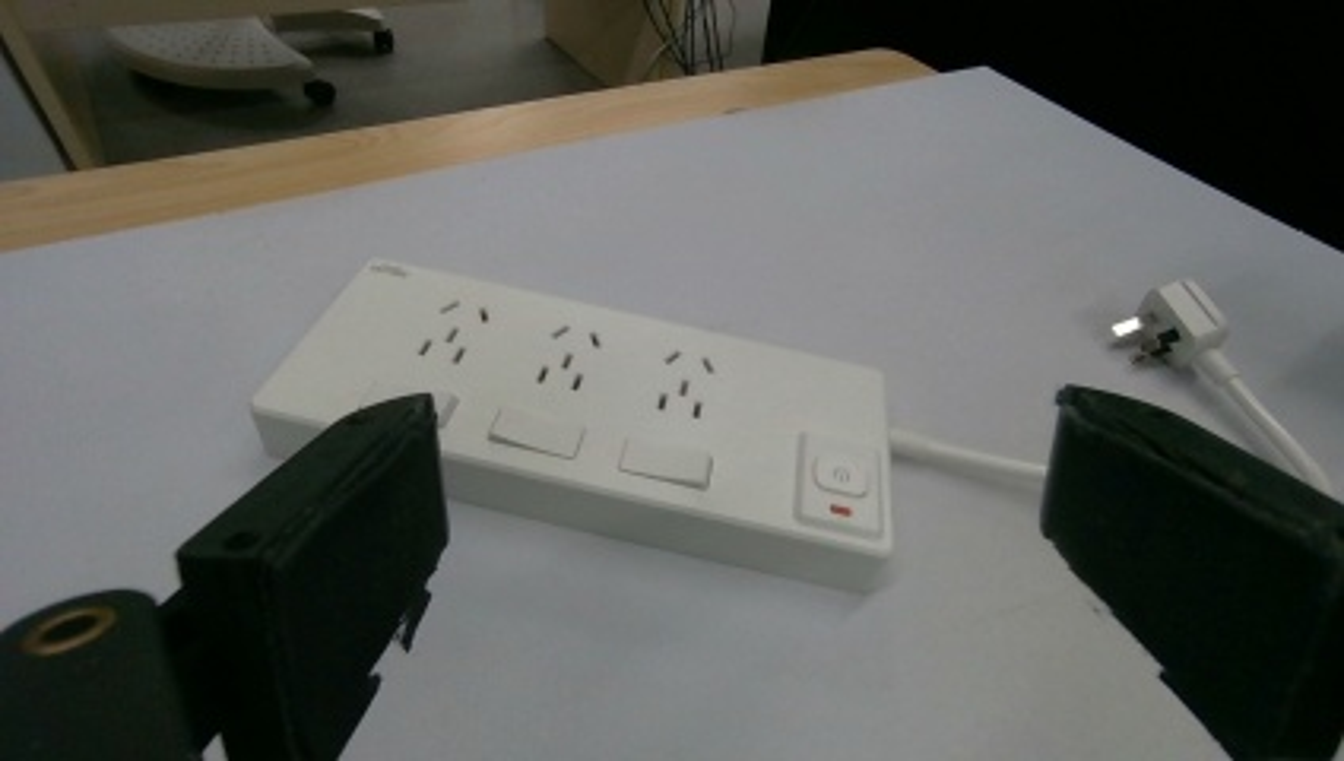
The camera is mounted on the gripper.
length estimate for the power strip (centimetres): 21.3
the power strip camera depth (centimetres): 23.3
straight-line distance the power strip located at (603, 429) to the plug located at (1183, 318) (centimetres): 28.0
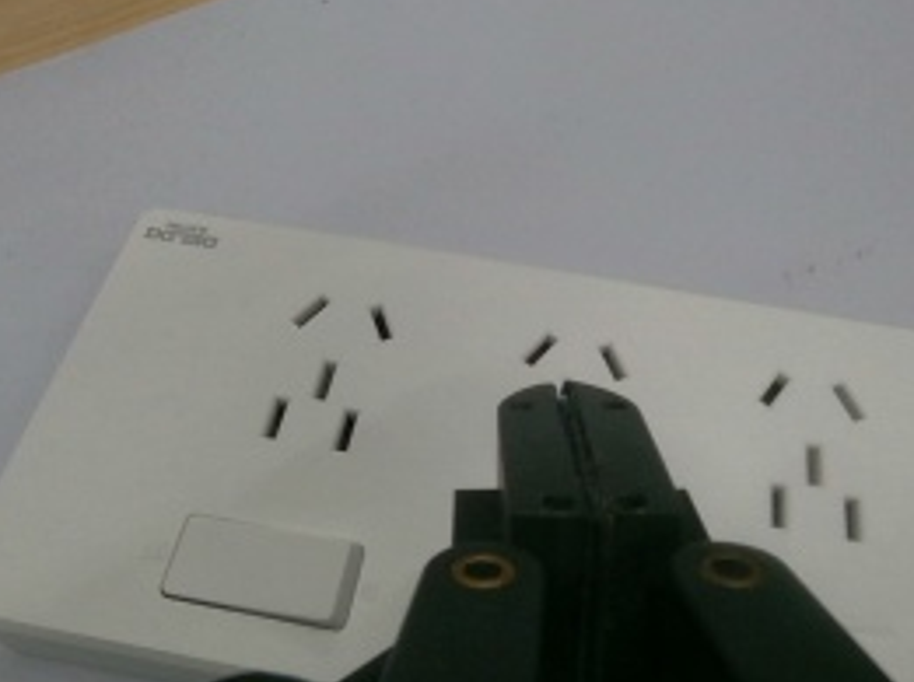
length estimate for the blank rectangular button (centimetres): 2.9
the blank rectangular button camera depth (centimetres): 12.0
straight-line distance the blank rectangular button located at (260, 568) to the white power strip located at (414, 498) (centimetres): 2.7
